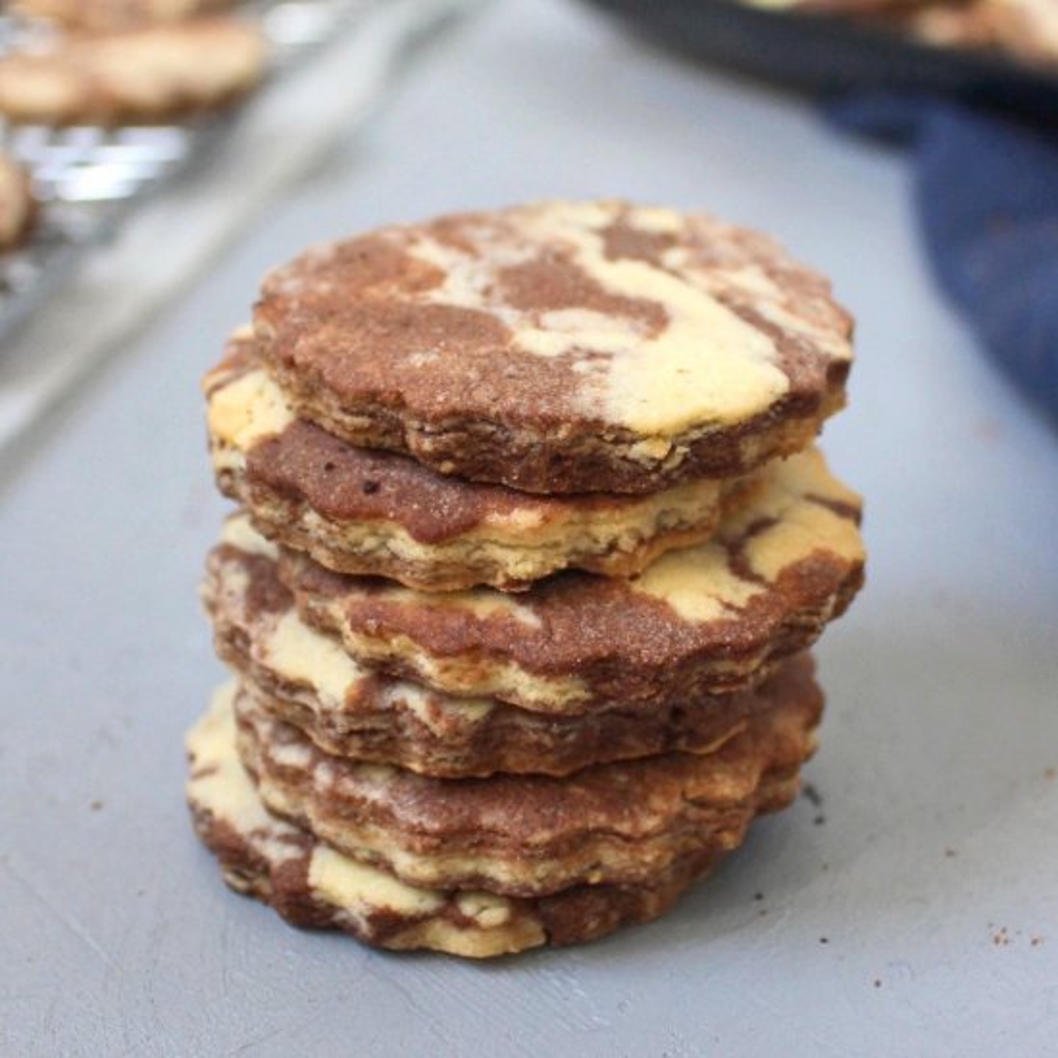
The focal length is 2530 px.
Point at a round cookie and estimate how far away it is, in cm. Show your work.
Position in the image: (560, 347)
Endpoints: (254, 329), (849, 358)
Span in the image = sqrt((849 - 254)^2 + (358 - 329)^2) = 596 px
Physical span: about 6.4 cm
Distance = focal length * physical span / span in the image = 2530 * 6.4 / 596 = 27.2 cm
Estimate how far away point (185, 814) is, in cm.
30.4
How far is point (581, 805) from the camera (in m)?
0.274
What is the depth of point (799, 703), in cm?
29.3
